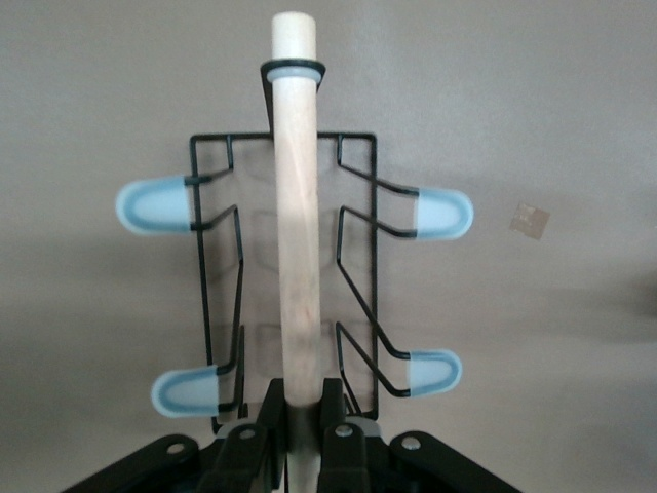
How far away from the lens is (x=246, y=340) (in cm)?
31.0

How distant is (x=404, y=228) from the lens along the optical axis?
0.31m

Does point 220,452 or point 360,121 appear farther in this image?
point 360,121

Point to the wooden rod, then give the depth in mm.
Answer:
(295, 205), 125 mm

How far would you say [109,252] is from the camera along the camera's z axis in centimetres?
29.0

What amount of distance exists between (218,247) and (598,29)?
0.33 metres

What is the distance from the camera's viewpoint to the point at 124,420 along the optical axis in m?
0.31

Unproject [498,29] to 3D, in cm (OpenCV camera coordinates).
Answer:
(12.4, -16.5, 29.3)

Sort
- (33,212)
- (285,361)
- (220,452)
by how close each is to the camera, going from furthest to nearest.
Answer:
(33,212) > (285,361) > (220,452)

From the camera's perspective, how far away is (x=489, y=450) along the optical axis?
0.35 meters

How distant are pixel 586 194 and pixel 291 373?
0.30m

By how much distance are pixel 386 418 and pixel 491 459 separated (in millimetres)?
108

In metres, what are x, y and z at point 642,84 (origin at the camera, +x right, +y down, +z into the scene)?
(0.245, -0.131, 0.312)

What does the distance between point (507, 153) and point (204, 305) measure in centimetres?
26.2

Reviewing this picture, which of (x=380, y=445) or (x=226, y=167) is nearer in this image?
(x=380, y=445)

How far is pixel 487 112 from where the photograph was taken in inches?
11.91

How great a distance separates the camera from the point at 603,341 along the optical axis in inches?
13.59

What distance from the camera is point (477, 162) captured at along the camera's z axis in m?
0.31
